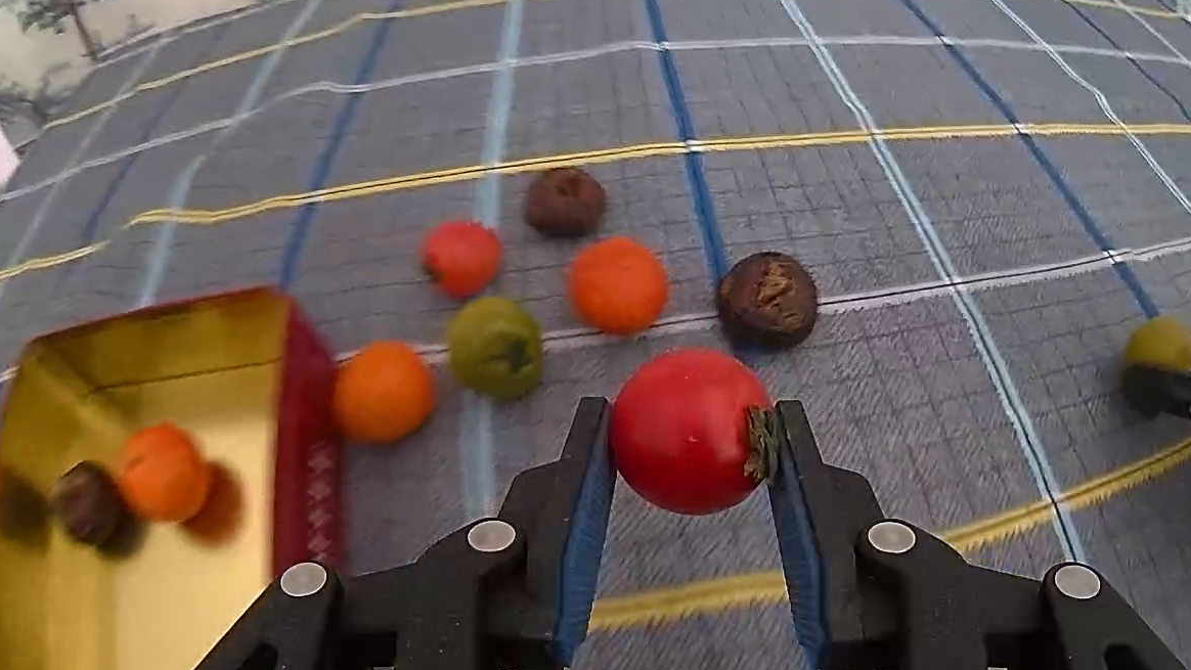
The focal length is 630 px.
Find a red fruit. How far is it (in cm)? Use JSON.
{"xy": [687, 448], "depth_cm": 11.4}
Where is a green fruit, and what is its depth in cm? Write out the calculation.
Location: (493, 338)
Opposite edges: (488, 296), (502, 399)
Apparent span = √((502 − 488)² + (399 − 296)²) = 104 px
Actual span ≈ 3.7 cm
Depth = focal length × actual span ÷ apparent span = 630 × 3.7 ÷ 104 = 22.4 cm
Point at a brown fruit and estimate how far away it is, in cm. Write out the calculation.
Location: (766, 296)
Opposite edges: (716, 300), (818, 300)
Apparent span = 818 − 716 = 102 px
Actual span ≈ 3.9 cm
Depth = focal length × actual span ÷ apparent span = 630 × 3.9 ÷ 102 = 24.1 cm
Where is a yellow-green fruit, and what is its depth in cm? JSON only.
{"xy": [1158, 343], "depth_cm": 20.7}
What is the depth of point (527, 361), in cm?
21.4
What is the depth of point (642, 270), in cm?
23.7
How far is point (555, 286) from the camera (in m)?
0.265
